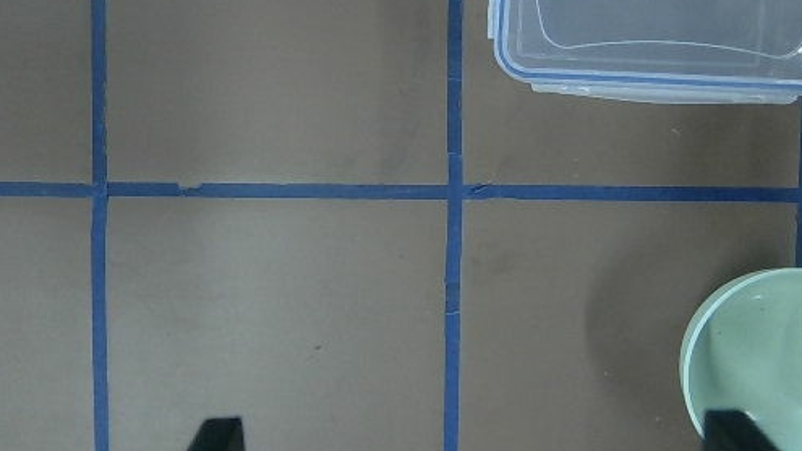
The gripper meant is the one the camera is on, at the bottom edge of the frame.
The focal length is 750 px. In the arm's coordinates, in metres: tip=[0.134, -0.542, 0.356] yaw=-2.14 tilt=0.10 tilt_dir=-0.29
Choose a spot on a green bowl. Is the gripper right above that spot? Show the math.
Green bowl: at (789, 346)
Going straight down, the gripper lands at: (447, 244)
Gap right in the image ≈ 0.232 m
Gap up in the image ≈ -0.072 m
Image right, in the arm's axes = (cos(yaw), sin(yaw)) = (cos(-2.14), sin(-2.14)) = (-0.539, -0.842)
Image up, in the arm's axes = (-sin(yaw), cos(yaw)) = (0.842, -0.539)
Move = gap right × image right + gap up × image up = 0.232 × (-0.539, -0.842) + (-0.072) × (0.842, -0.539) = (-0.186, -0.157) m
Goal = tip + move = (0.134, -0.542) + (-0.186, -0.157) = (-0.052, -0.699) m
Length of the move = √((-0.186)² + (-0.157)²) = 0.243 m
Lined up (within 0.02 m)? 0.243 ≥ 0.02, so no
